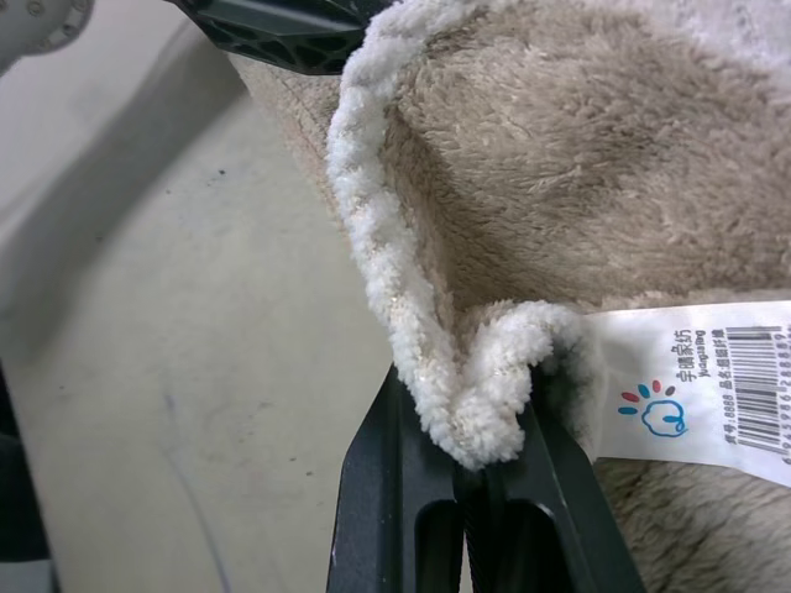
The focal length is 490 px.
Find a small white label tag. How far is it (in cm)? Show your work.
Position in the image: (698, 373)
Endpoints: (689, 307), (689, 461)
Size in pixels = 461 − 307 = 154 px
Actual size ≈ 2.7 cm
Depth = focal length × actual size / size in pixels = 490 × 2.7 / 154 = 8.6 cm
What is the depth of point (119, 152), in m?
0.244
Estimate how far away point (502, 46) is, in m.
0.085
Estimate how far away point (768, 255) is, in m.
0.081
